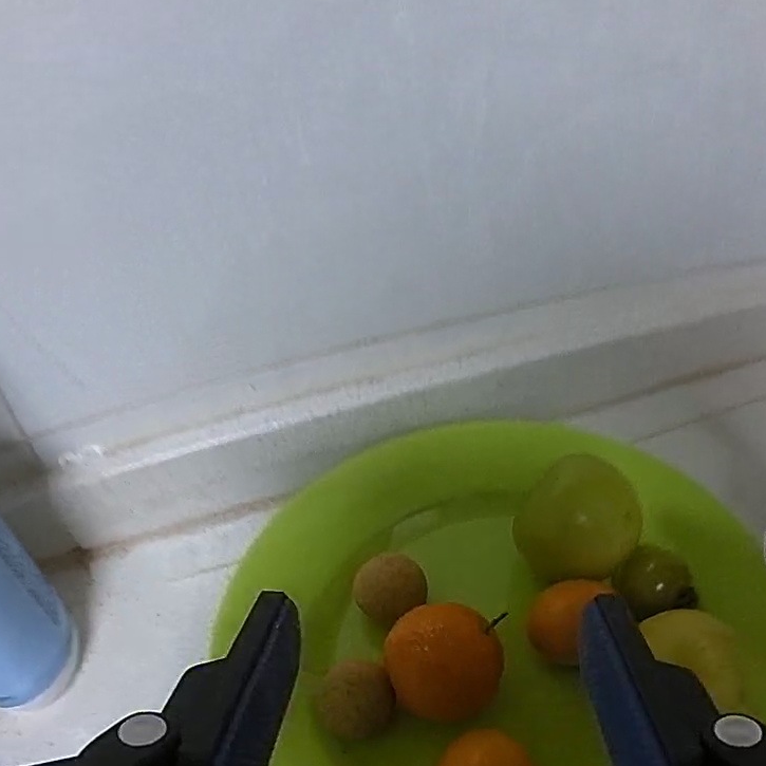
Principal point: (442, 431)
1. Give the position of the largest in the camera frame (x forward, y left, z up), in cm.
[19.6, -0.2, -6.9]
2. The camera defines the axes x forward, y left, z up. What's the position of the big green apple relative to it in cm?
[22.8, -4.9, -2.7]
